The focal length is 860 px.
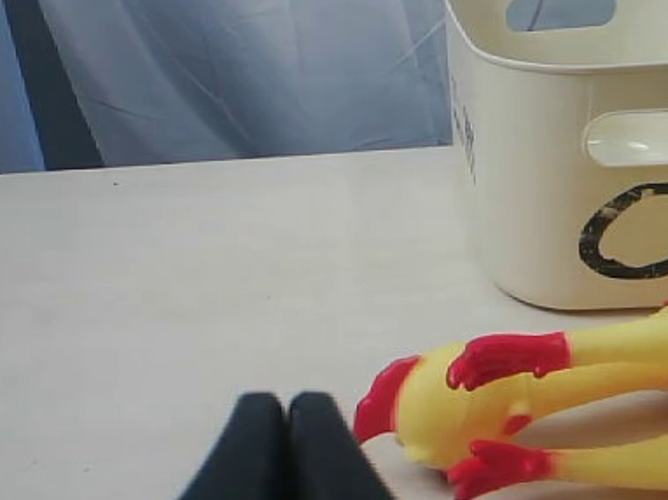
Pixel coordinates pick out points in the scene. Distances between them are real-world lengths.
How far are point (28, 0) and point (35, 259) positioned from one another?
0.465 meters

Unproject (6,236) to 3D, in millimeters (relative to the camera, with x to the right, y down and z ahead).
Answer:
(-237, -9, 609)

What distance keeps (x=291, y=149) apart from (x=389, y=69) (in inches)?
5.64

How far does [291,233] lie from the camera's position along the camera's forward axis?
587mm

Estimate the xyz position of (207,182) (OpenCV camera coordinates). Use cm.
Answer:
(-10.0, -5.3, 66.9)

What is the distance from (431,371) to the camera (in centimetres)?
35.7

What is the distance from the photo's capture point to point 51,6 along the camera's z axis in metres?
0.903

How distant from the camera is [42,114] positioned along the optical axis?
1.015 metres

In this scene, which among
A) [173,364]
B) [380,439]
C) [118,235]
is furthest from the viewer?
[118,235]

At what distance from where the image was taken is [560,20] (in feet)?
2.628

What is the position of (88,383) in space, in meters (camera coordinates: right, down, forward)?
(-0.131, 0.071, 0.455)

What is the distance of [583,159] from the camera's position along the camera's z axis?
0.430m

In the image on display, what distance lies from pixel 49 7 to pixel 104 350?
557 millimetres

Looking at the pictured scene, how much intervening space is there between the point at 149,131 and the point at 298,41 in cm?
24.2

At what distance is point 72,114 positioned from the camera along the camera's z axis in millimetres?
995

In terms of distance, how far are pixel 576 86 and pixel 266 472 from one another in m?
0.353

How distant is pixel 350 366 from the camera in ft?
1.497

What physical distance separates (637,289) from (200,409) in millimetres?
241

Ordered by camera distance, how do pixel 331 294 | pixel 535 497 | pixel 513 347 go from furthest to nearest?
pixel 331 294
pixel 535 497
pixel 513 347

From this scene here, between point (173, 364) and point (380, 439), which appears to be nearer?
point (380, 439)

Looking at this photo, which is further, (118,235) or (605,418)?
(118,235)

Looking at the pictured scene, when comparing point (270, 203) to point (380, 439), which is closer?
point (380, 439)

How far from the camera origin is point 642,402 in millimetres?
417
